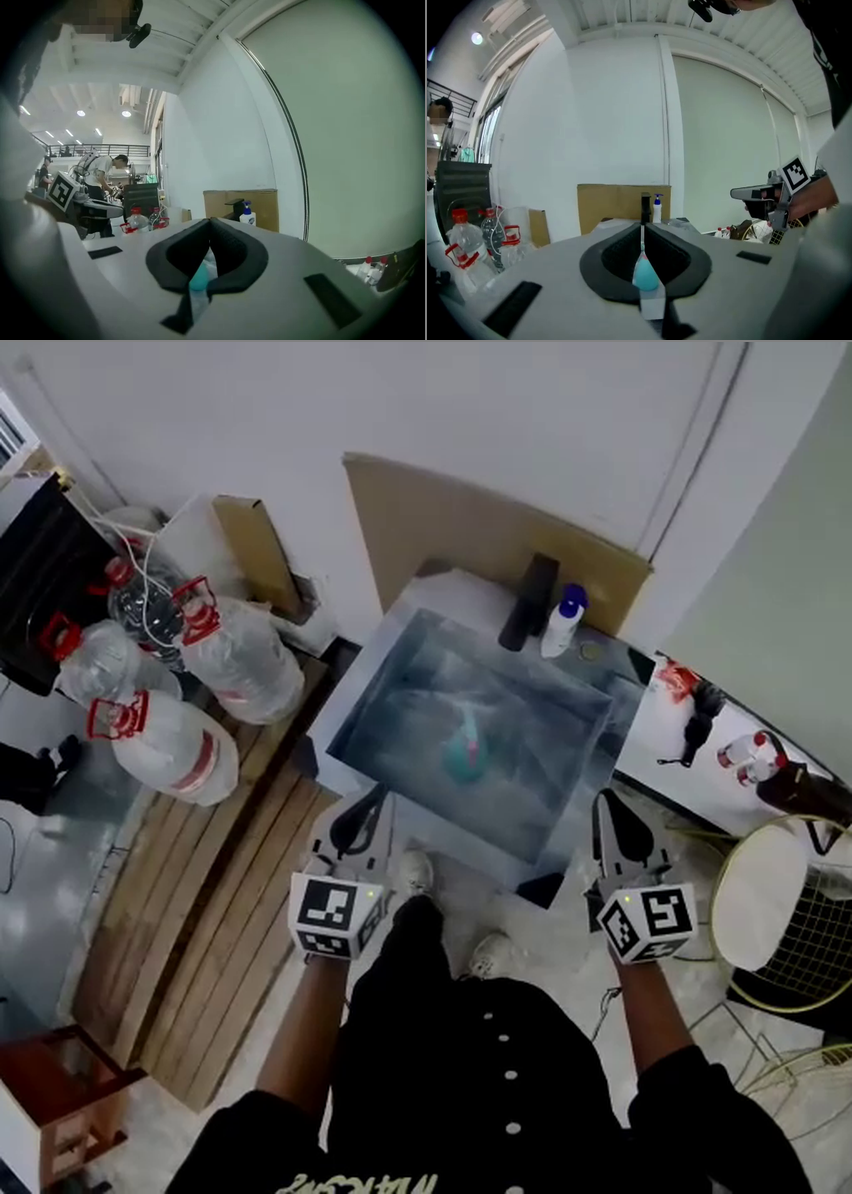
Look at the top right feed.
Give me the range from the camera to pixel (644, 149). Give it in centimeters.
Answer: 66.4 cm.
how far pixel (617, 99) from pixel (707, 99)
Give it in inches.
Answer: 33.8 in.
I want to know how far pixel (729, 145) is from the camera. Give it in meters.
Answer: 0.792 m.
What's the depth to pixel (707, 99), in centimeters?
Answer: 80.4 cm.
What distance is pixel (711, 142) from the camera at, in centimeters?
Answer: 79.4 cm.
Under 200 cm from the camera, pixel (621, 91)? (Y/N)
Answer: Y.
